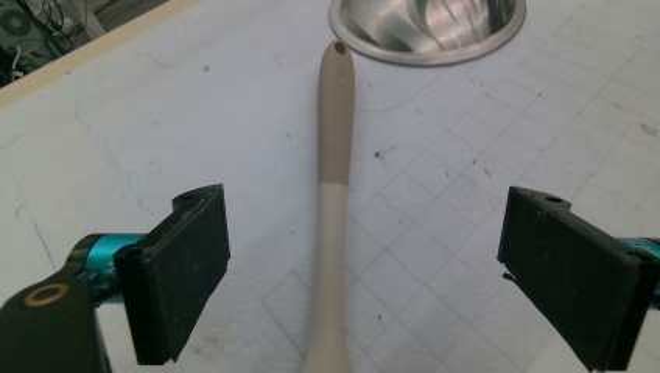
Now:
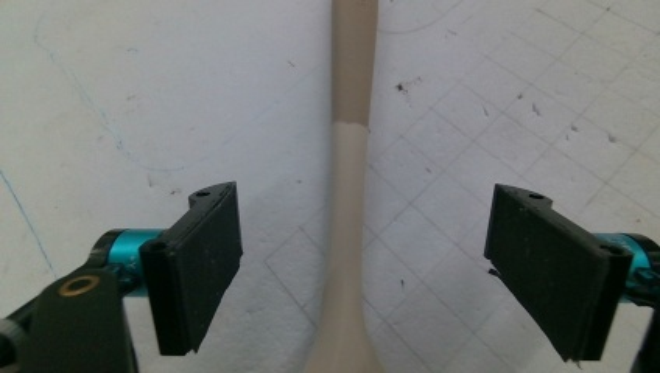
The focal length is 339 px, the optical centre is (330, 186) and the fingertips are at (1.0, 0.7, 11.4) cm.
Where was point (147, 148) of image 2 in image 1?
[163, 204]
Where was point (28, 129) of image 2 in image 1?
[62, 188]
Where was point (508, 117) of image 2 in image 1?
[465, 178]
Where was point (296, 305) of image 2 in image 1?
[288, 338]
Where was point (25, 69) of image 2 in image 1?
[64, 138]
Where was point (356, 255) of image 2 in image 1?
[340, 294]
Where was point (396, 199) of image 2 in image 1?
[373, 246]
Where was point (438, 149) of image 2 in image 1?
[408, 205]
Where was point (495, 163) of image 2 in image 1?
[455, 216]
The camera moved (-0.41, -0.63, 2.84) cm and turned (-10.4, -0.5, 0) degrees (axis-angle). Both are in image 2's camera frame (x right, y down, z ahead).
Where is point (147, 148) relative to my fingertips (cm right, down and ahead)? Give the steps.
Same point in image 1: (163, 204)
Lens distortion: small
With the camera's turn undone = (163, 204) rotated by (10.4, 0.5, 0) degrees = (166, 142)
Parallax in x = 166 − 147 = 19 px
Pixels from centre = 166 − 330 = -164 px
Depth = (focal length × move right − pixels from centre × move ahead) / parallax = (339 × (-0.41) − (-164) × 2.84) / 19 = (-138.99 − (-465.76)) / 19 = 326.77 / 19 = 17.2 cm
Right of the camera = (x − centre x) × depth / focal length = (147 − 330) × 17.2 / 339 = -9.3 cm
Down from the camera = (y − centre y) × depth / focal length = (148 − 186) × 17.2 / 339 = -1.9 cm
Offset = (right, down, depth) − fingertips = (-9.3, -1.9, 17.2) − (1.0, 0.7, 11.4) = (-10.3, -2.6, 5.8) cm
Between the fingers? no
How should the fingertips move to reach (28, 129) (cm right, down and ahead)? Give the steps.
Same point in image 1: (62, 188)
Lens distortion: small
With the camera's turn undone = (62, 188) rotated by (10.4, 0.5, 0) degrees = (63, 126)
Parallax in x = 63 − 28 = 35 px
Pixels from centre = 63 − 330 = -267 px
Depth = (focal length × move right − pixels from centre × move ahead) / parallax = (339 × (-0.41) − (-267) × 2.84) / 35 = (-138.99 − (-758.28)) / 35 = 619.29 / 35 = 17.7 cm
Right of the camera = (x − centre x) × depth / focal length = (28 − 330) × 17.7 / 339 = -15.8 cm
Down from the camera = (y − centre y) × depth / focal length = (129 − 186) × 17.7 / 339 = -3.0 cm
Offset = (right, down, depth) − fingertips = (-15.8, -3.0, 17.7) − (1.0, 0.7, 11.4) = (-16.8, -3.7, 6.3) cm
Between the fingers? no
